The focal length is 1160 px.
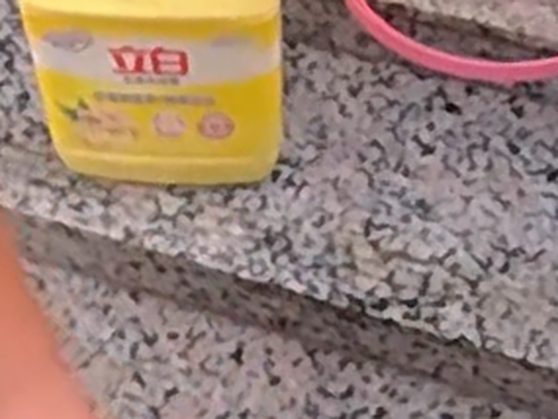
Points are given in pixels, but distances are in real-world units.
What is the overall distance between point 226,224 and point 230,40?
0.528 feet

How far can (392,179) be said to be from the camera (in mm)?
900

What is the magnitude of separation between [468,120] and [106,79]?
29.8cm

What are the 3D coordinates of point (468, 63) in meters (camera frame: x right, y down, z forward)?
(0.141, -0.108, 0.868)

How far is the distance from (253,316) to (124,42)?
0.241 metres

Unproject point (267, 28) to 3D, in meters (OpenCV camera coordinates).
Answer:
(-0.008, -0.122, 0.786)

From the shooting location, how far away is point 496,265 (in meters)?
0.852

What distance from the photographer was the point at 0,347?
0.354m

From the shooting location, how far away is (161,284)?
90.3cm

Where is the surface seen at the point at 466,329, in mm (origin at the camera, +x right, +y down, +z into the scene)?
(132, 85, 814)

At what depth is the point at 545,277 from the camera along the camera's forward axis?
84.2 centimetres

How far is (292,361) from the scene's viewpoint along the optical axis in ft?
2.880

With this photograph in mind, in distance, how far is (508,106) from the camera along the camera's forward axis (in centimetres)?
93.3

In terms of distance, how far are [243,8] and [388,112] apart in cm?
22.8

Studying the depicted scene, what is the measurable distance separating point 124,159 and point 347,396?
0.802ft

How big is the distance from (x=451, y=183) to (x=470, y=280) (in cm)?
8.7

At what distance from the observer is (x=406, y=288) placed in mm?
837

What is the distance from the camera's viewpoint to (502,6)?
90.3 cm
